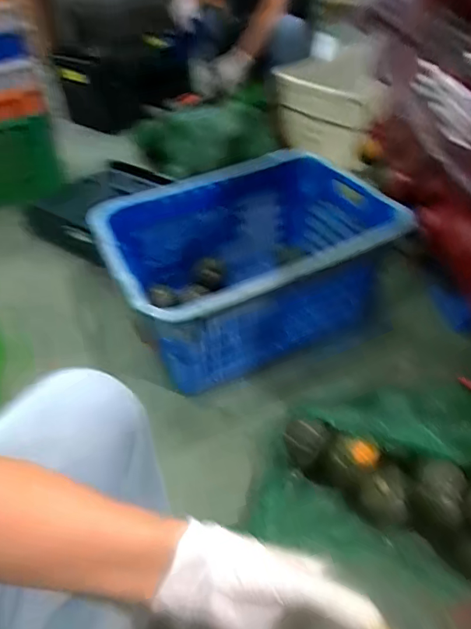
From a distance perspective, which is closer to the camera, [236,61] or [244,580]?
[244,580]

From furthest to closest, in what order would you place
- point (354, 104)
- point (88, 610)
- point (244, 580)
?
point (354, 104) → point (88, 610) → point (244, 580)

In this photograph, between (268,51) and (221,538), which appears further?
(268,51)

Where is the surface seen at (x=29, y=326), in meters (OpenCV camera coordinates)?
(-0.561, 0.033, 1.194)

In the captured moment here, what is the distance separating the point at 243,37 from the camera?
4.843ft

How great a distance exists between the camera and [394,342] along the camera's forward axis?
1031 millimetres

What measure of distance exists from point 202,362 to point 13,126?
103.0 cm

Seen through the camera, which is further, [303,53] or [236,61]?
[303,53]

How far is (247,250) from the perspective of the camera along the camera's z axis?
1.260 meters

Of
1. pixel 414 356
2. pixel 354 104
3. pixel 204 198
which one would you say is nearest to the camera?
pixel 414 356

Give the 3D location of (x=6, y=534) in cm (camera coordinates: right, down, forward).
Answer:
(-16.3, 15.6, 31.2)

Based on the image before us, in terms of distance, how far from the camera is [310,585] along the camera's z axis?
0.308m

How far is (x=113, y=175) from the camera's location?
4.892 ft

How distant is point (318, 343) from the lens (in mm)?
1061

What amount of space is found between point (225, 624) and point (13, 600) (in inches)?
8.48

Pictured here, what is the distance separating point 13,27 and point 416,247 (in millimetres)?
1213

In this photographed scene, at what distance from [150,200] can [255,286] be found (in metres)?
0.403

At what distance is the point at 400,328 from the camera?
103.5cm

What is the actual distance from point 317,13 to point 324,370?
7.263ft

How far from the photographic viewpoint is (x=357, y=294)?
0.999 metres

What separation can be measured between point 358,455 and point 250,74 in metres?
1.436

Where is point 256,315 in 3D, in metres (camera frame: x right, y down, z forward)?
(0.039, 0.002, 0.837)

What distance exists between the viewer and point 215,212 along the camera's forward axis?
3.761 ft
